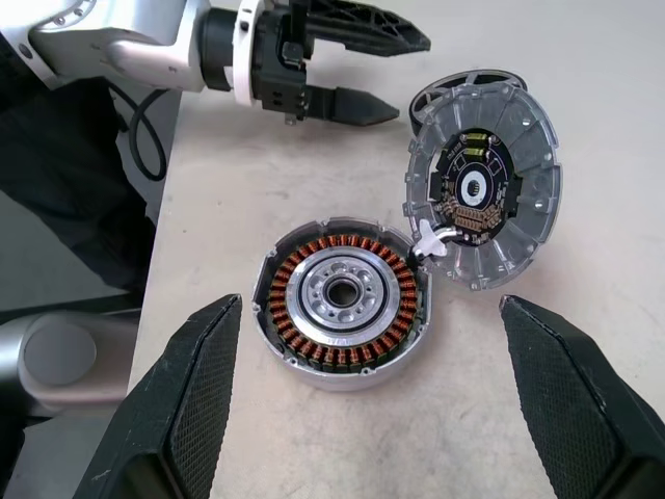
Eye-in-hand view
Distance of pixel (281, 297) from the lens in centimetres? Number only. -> 20.3
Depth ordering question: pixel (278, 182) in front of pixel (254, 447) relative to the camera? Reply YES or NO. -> NO
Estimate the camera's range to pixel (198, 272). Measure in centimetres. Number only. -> 24.8
